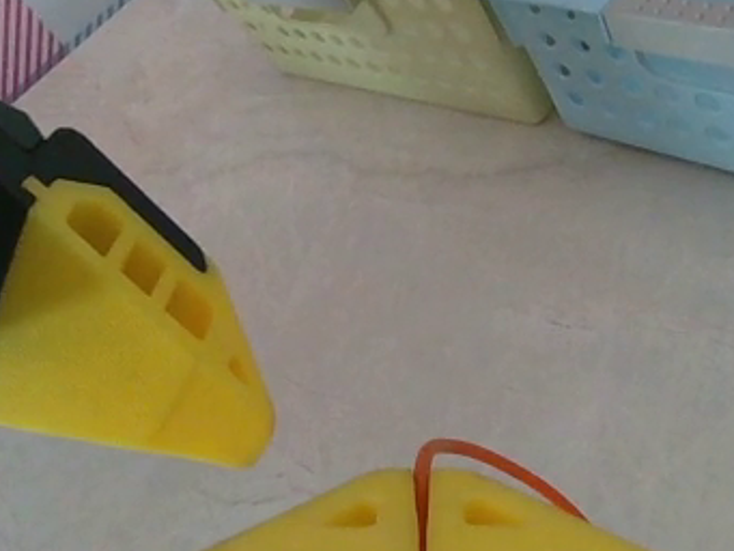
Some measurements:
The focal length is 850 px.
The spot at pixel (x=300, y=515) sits 0.083 meters from the camera.
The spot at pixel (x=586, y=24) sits 0.258 meters from the camera.
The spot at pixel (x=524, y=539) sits 0.076 meters from the camera.
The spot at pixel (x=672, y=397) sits 0.248 meters from the camera.
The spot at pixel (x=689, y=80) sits 0.246 meters from the camera.
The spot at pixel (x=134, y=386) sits 0.162 meters from the camera.
